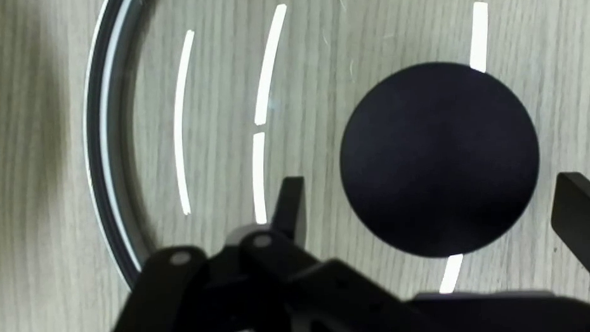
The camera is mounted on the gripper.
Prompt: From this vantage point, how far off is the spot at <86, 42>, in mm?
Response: Approx. 206 mm

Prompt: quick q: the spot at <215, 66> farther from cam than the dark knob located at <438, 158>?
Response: Yes

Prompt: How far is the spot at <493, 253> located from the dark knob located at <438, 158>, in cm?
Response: Approx. 8.8 cm

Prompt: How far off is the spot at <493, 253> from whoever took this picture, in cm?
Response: Approx. 19.5 cm

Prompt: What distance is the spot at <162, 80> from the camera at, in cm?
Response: Approx. 20.4 cm

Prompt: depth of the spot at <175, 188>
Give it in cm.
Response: Approx. 21.0 cm

